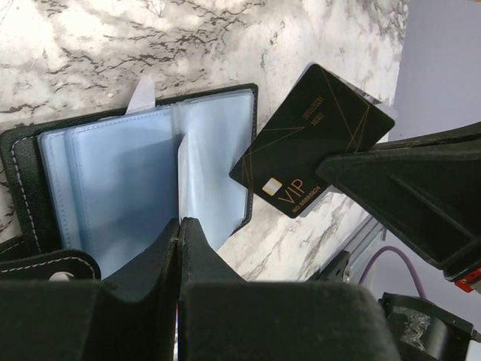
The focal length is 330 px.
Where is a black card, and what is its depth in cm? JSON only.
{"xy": [308, 140], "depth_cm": 19.0}
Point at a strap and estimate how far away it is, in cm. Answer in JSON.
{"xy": [37, 263], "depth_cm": 11.2}
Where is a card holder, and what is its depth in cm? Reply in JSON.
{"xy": [101, 172], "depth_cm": 13.5}
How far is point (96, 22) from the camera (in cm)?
13.4
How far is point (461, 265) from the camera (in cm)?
15.6
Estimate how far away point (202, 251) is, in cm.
10.1
